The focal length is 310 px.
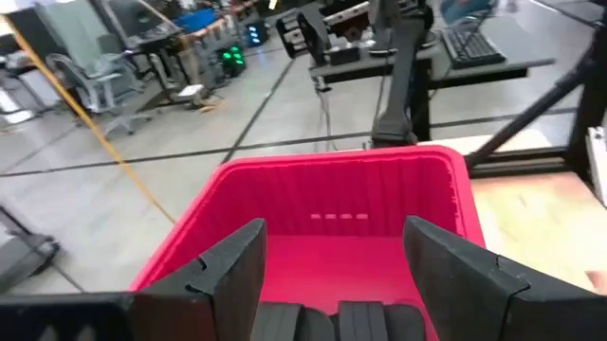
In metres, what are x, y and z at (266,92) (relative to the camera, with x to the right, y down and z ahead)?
(-0.544, -1.138, 4.298)

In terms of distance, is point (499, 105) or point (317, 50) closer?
point (317, 50)

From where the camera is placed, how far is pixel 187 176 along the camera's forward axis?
2951 mm

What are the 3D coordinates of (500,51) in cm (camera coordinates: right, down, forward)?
(66.6, -41.8, 104.1)

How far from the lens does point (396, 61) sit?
69.6cm

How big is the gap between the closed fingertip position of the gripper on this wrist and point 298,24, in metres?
0.347

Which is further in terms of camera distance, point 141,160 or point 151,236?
point 141,160

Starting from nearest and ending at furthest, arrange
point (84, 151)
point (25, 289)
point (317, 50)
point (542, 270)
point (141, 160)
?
point (317, 50) < point (542, 270) < point (25, 289) < point (141, 160) < point (84, 151)

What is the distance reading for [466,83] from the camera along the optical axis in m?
1.093

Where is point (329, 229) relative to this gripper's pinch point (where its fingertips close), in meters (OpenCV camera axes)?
(0.040, 0.101, 0.547)

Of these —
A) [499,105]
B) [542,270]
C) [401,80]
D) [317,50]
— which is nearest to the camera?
[317,50]

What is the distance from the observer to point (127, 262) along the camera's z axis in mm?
2159

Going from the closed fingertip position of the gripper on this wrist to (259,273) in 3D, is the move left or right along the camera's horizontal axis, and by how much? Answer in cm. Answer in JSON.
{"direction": "left", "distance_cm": 2.4}

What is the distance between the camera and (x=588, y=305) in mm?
44

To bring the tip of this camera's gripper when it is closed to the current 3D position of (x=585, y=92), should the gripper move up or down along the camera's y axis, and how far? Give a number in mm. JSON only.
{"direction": "up", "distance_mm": 171}

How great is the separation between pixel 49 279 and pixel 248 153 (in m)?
1.812

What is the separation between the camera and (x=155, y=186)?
2.948 m

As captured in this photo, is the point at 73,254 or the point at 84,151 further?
the point at 84,151

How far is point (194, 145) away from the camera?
3.477m

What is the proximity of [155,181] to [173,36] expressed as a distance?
2.434 metres

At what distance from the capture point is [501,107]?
269.1 centimetres

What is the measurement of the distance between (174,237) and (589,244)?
691 mm

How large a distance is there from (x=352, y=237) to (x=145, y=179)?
9.834 feet

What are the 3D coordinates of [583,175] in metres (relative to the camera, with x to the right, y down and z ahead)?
(0.583, 0.005, 0.637)

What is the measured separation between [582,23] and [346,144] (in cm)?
368.1

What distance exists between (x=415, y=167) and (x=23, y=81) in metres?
6.785

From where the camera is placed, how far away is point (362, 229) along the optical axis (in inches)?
25.05
